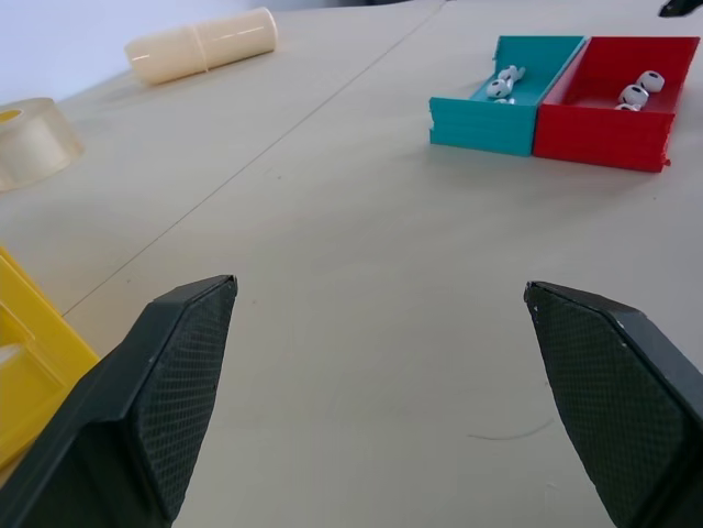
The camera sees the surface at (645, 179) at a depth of 282mm.
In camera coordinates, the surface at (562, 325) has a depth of 85mm.
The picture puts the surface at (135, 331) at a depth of 70mm.
